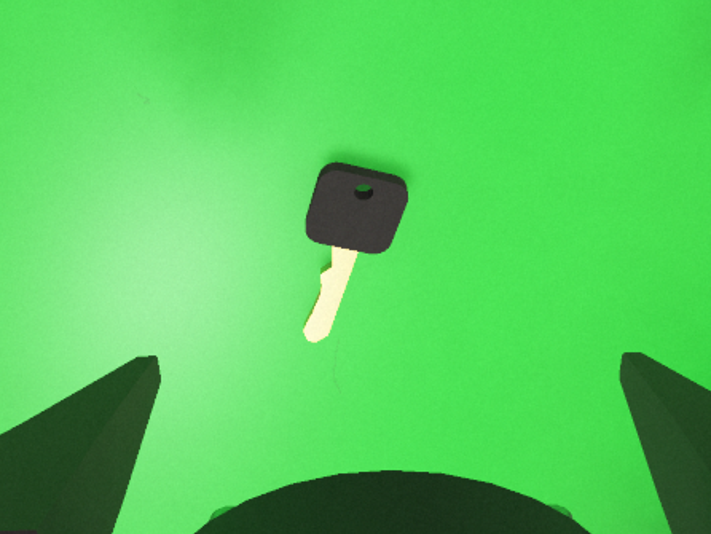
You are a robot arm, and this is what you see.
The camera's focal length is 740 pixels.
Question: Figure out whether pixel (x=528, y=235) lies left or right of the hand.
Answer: right

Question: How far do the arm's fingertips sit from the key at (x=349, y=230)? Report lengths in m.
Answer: 0.037m

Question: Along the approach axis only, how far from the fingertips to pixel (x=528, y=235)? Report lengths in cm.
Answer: 4.1cm

